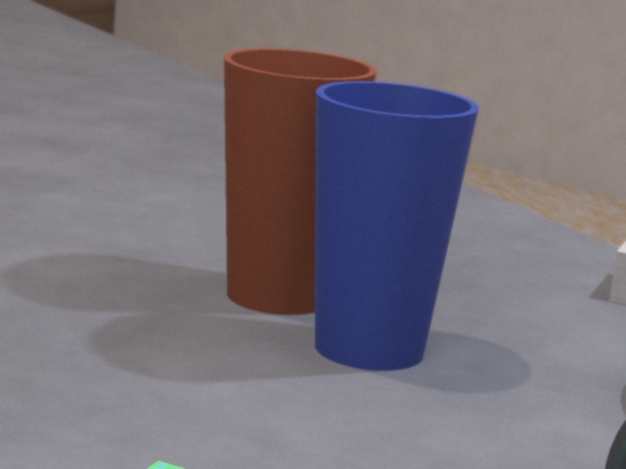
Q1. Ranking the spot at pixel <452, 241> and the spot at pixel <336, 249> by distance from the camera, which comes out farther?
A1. spot at pixel <452, 241>

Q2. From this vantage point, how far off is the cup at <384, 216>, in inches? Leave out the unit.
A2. 24.7

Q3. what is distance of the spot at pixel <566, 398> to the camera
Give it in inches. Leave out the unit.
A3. 25.3

